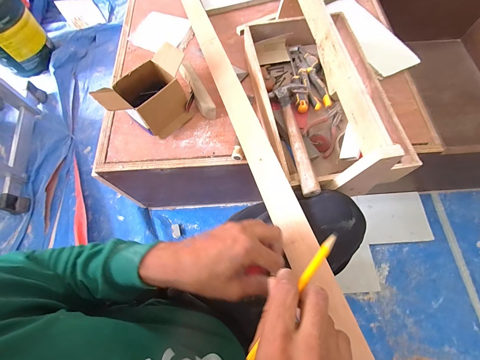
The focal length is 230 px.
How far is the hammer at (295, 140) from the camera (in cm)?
48.5
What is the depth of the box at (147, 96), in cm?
54.4
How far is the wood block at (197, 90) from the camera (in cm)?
60.3
